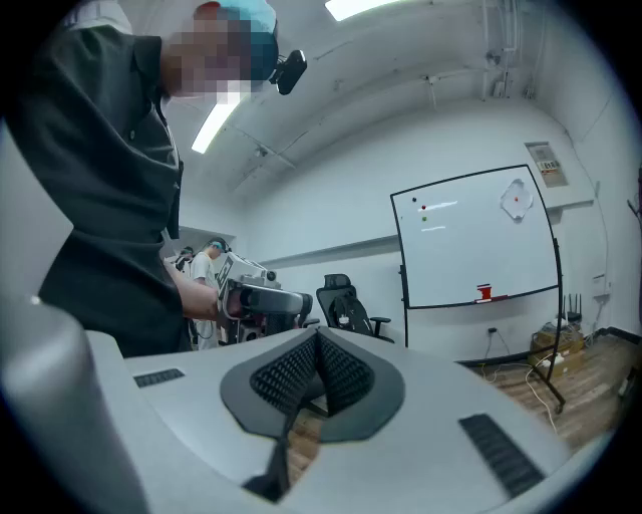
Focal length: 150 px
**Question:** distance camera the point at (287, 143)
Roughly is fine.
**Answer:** 2.0 m

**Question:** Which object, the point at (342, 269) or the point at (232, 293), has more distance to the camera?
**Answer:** the point at (342, 269)

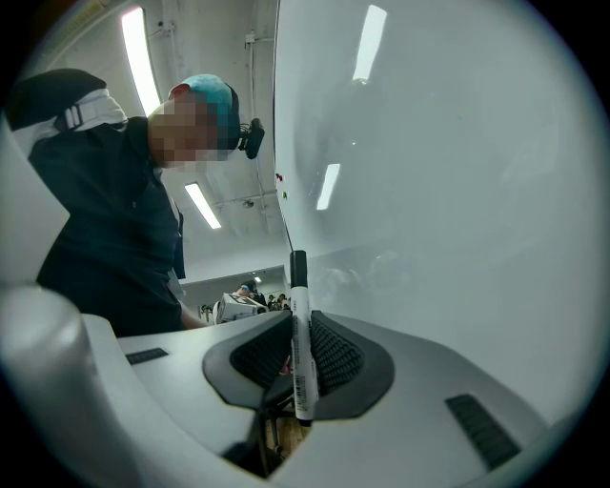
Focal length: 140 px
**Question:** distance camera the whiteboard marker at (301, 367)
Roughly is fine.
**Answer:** 0.1 m

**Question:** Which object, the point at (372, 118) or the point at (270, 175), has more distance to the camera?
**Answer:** the point at (270, 175)

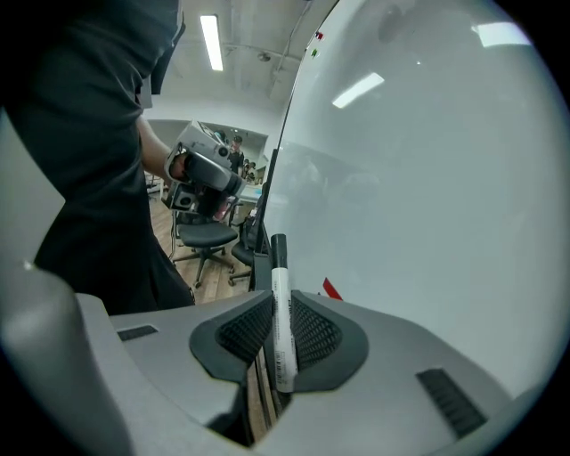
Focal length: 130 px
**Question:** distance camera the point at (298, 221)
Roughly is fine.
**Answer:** 0.2 m

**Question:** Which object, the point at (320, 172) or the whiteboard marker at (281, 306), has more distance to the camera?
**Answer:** the point at (320, 172)

